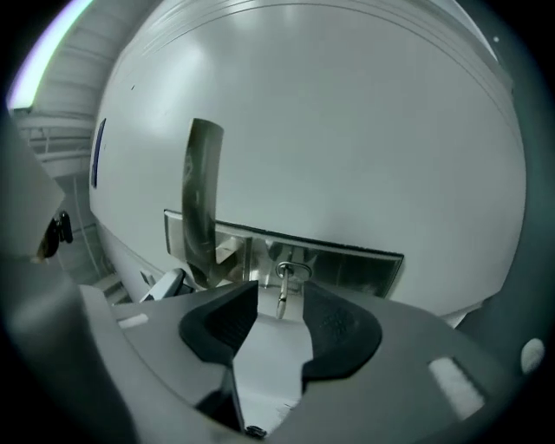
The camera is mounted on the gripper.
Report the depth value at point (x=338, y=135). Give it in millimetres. 113 mm
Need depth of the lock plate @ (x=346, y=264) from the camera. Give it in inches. 5.2 in
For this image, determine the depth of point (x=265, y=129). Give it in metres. 0.122 m
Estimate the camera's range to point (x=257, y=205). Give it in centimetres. 14.0 cm
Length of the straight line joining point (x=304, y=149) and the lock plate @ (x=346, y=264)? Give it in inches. 5.1 in
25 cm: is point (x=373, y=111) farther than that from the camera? No
